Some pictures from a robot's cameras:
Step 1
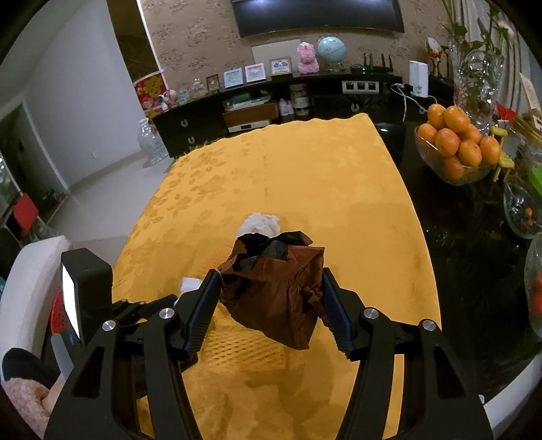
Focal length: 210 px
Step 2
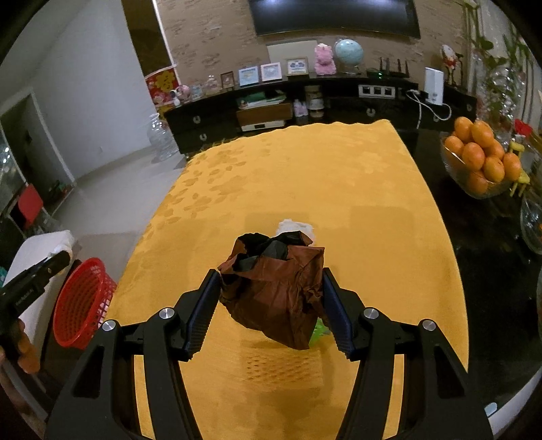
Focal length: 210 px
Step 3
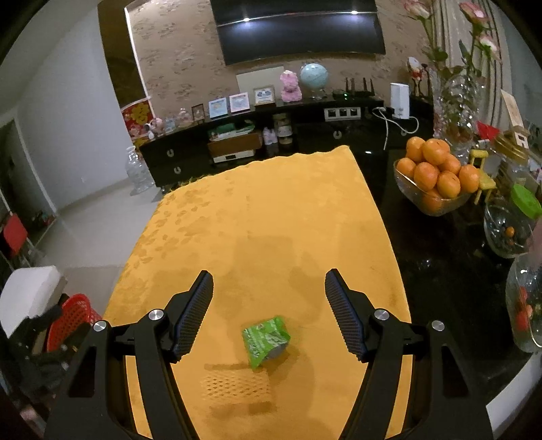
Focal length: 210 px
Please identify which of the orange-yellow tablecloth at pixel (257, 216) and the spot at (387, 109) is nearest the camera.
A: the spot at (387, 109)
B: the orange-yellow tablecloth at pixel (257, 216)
B
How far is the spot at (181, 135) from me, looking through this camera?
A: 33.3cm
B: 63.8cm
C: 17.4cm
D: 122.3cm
D
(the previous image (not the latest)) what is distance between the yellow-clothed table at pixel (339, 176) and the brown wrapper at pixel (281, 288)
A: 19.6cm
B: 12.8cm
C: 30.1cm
C
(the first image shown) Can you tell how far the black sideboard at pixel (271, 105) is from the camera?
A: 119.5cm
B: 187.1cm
A
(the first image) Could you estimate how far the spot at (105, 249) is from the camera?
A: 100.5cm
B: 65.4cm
A
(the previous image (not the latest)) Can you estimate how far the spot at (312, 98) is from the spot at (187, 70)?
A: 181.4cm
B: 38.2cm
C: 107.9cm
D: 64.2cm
C
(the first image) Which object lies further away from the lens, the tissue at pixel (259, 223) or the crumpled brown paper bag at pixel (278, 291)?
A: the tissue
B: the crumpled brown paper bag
A
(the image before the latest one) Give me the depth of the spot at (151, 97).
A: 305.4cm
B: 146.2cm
B
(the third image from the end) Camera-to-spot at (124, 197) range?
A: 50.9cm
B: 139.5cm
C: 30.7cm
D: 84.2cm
B
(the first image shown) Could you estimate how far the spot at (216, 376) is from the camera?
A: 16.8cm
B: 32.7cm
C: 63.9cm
A
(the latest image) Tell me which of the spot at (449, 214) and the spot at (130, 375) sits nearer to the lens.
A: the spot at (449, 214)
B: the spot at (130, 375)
B
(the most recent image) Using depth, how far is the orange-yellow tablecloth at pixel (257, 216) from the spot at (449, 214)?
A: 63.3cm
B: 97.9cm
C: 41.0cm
C
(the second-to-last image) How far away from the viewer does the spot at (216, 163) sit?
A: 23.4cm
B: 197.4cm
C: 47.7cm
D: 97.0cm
C
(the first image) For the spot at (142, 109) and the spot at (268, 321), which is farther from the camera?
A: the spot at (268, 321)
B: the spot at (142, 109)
B
